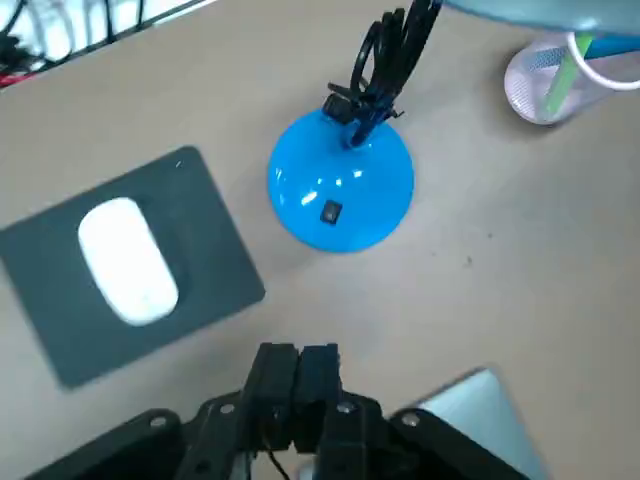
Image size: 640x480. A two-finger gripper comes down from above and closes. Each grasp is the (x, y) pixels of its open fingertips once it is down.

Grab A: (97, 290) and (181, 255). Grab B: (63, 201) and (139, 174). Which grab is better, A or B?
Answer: A

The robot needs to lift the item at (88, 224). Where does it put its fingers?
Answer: [[103, 296], [155, 212]]

